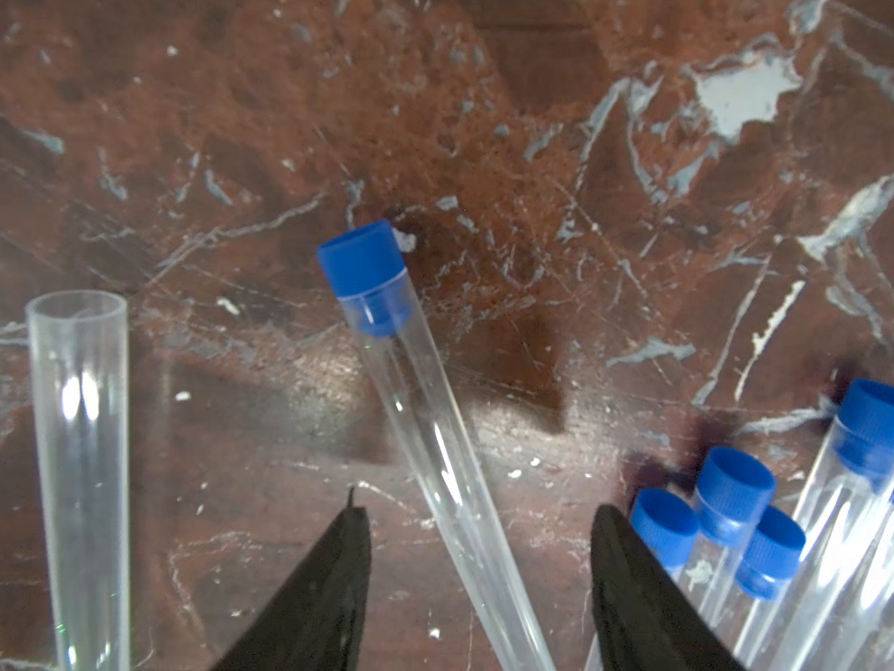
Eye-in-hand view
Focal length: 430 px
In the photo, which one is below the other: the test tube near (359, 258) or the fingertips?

In the photo, the fingertips are below the test tube near (359, 258).

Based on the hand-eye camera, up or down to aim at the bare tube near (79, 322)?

Nudge it up.

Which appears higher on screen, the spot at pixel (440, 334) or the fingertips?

In the image, the spot at pixel (440, 334) appears higher than the fingertips.

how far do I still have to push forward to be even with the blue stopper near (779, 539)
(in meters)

0.01 m along the approach axis.

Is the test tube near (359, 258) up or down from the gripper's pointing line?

Move up.

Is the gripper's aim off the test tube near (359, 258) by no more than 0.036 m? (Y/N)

N.

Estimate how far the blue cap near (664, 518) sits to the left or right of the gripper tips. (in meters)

About 0.05 m right, I think.

